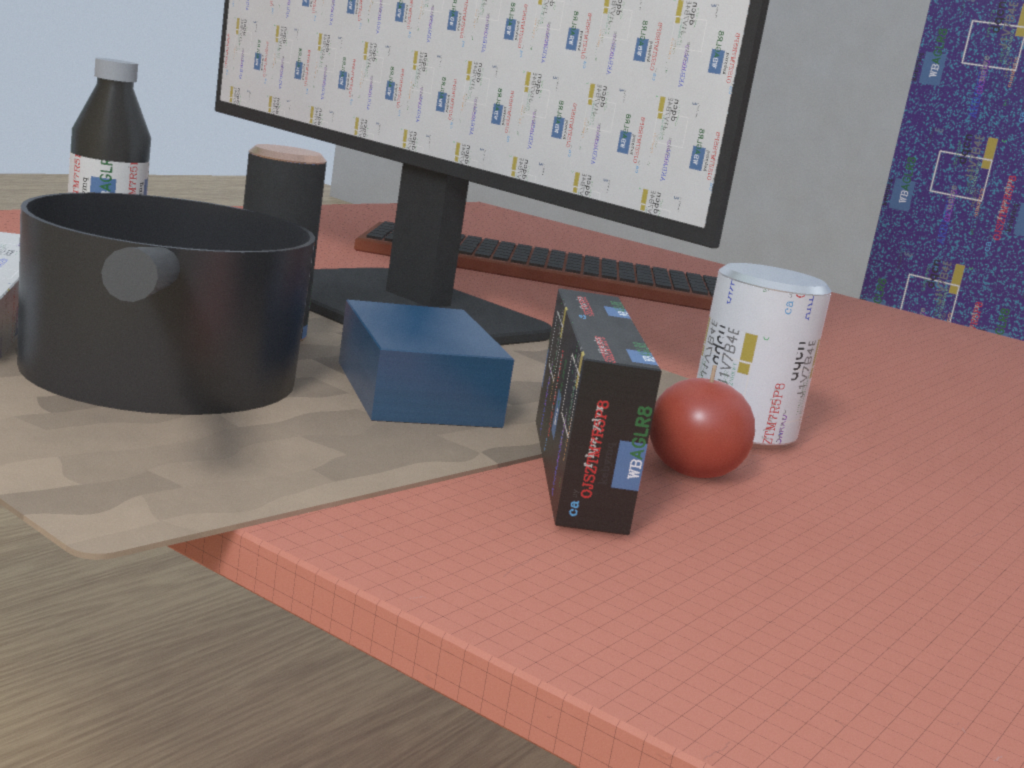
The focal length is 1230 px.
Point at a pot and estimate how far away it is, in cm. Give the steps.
Location: (171, 333)
Endpoints: (19, 291), (303, 319)
Apparent span = √((303 − 19)² + (319 − 291)²) = 285 px
Physical span ≈ 16.1 cm
Depth = focal length × physical span / apparent span = 1230 × 16.1 / 285 = 69.5 cm
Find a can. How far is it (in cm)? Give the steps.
Location: (766, 343)
Endpoints: (704, 343), (813, 367)
Apparent span = √((813 − 704)² + (367 − 343)²) = 112 px
Physical span ≈ 7.1 cm
Depth = focal length × physical span / apparent span = 1230 × 7.1 / 112 = 78.0 cm
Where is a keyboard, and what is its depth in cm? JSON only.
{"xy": [565, 269], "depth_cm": 126.6}
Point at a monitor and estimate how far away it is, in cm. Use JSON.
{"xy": [503, 116], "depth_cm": 91.9}
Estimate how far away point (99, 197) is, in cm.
78.6
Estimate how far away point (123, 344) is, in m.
0.671
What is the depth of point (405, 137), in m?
0.995
